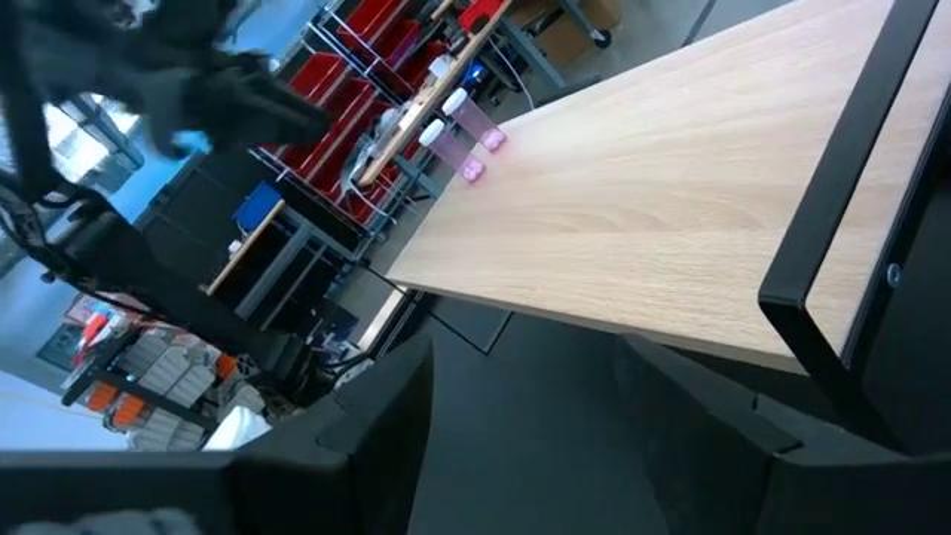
depth to the small pink bottle at column 461, row 109 ... 17.3 inches.
sideways alignment to the white cap at column 437, row 125 ... Left 1.9 inches.
the small pink bottle at column 461, row 109 left or right of hand ... Left.
